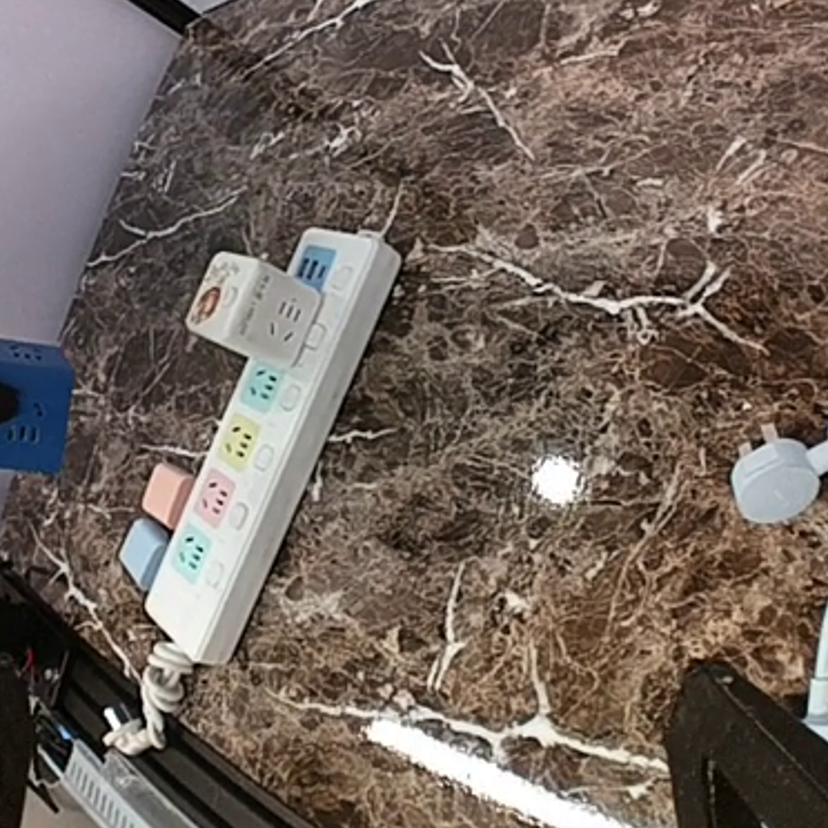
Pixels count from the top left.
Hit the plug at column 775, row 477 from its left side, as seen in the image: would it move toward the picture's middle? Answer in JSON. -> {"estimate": "no"}
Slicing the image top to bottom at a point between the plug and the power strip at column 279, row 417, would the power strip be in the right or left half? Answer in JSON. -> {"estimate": "left"}
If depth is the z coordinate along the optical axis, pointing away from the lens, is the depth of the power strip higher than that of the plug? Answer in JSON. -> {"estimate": "yes"}
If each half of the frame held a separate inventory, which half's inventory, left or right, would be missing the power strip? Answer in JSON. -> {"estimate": "right"}
